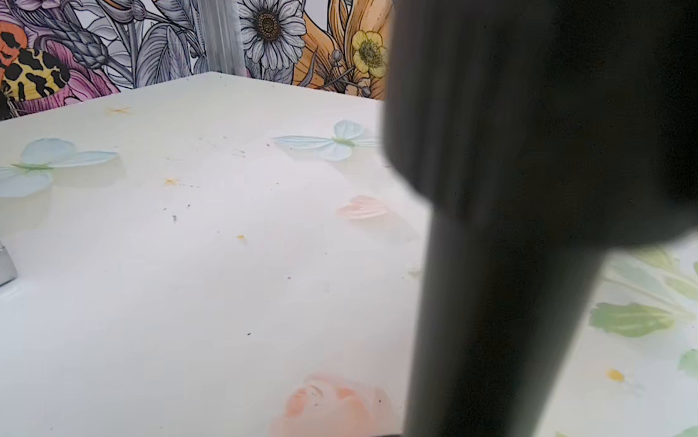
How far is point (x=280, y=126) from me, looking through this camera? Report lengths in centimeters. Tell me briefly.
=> From where the picture was taken, point (x=280, y=126) is about 47.9 centimeters away.
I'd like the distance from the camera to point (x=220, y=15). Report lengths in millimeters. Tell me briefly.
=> Point (x=220, y=15) lies at roughly 722 millimeters from the camera.
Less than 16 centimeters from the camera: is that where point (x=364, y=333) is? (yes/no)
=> no
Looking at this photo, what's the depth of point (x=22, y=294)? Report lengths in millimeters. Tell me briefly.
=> The range from the camera to point (x=22, y=294) is 243 millimeters.
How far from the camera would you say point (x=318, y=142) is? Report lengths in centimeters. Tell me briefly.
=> The distance from the camera to point (x=318, y=142) is 44.3 centimeters.
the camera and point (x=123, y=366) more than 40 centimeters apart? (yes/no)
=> no
